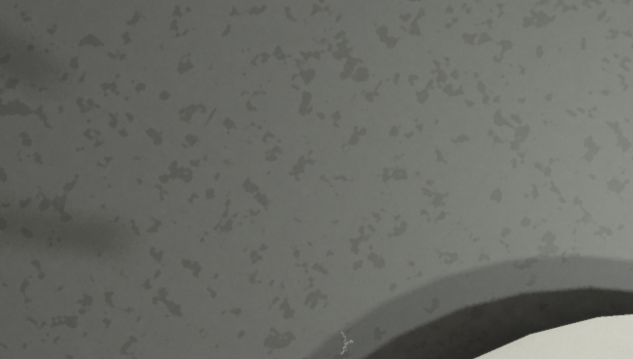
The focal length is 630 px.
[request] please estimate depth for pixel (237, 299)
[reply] 9.0 in
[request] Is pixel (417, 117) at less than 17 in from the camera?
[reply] Yes
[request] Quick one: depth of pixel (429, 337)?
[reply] 9.1 in
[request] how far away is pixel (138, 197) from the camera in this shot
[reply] 8.7 in
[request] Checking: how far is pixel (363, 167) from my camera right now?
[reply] 8.7 in
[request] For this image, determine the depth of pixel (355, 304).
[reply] 9.0 in
